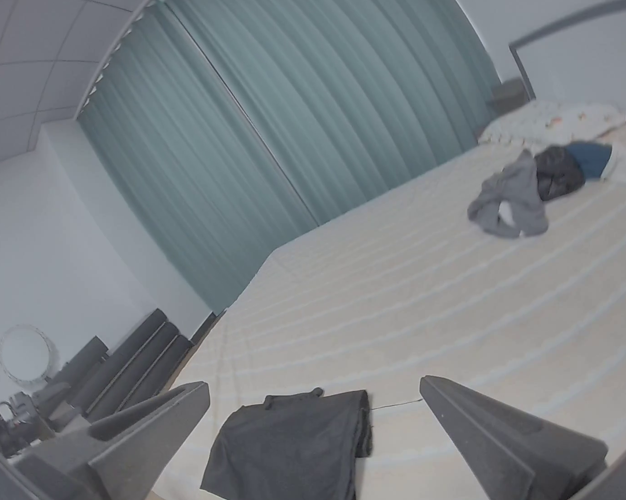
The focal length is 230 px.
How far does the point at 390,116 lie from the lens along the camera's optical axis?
1.438m

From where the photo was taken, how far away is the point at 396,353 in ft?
1.260

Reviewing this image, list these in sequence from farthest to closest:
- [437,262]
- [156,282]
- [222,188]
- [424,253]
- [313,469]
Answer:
1. [156,282]
2. [222,188]
3. [424,253]
4. [437,262]
5. [313,469]

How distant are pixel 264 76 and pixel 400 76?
36.37 inches

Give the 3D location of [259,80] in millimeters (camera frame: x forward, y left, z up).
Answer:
(1454, 371, 1207)

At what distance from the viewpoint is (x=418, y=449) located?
0.224 meters

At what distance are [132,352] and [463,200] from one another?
2532 millimetres

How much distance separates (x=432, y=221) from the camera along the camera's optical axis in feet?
2.370

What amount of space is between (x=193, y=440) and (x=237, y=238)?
1.780 m

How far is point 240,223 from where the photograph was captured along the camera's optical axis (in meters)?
1.988

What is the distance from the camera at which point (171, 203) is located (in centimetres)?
201.9

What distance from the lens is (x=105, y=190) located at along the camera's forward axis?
191.2 centimetres

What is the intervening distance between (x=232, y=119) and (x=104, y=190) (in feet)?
5.295

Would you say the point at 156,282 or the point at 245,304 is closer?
the point at 245,304

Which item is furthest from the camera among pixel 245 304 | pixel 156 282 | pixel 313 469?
pixel 156 282

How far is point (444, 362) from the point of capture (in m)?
0.312

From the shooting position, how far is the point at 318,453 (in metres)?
0.275

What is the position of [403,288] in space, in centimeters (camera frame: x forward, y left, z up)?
(52.9, -21.4, -8.8)

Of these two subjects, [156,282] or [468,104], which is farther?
[156,282]

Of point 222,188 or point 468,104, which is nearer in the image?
point 468,104

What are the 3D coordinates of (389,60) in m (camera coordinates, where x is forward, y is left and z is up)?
(1.266, -0.497, 1.246)

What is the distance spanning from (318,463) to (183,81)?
2.328 m

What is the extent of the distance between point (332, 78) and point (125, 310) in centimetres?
268.3
